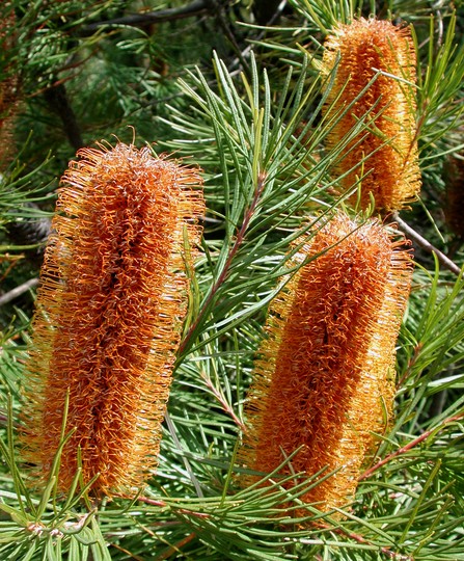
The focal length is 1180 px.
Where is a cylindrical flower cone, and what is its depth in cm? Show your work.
Location: (111, 316)
Opposite edges: (92, 490), (136, 151)
Size in pixels = √((136 - 92)² + (490 - 151)²) = 342 px
Physical size ≈ 15.5 cm
Distance = focal length · physical size / size in pixels = 1180 · 15.5 / 342 = 53.5 cm
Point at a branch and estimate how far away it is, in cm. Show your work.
Location: (225, 267)
Opposite edges: (178, 356), (265, 176)
Size in pixels = √((265 - 178)² + (356 - 176)²) = 200 px
Physical size ≈ 9.5 cm
Distance = focal length · physical size / size in pixels = 1180 · 9.5 / 200 = 56.0 cm
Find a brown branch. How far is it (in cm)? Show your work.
Location: (427, 245)
Opposite edges: (392, 217), (460, 273)
Size in pixels = √((460 - 392)² + (273 - 217)²) = 88 px
Physical size ≈ 5.1 cm
Distance = focal length · physical size / size in pixels = 1180 · 5.1 / 88 = 68.4 cm
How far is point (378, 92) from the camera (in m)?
0.664
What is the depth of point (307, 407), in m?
0.563
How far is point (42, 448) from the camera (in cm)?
54.5
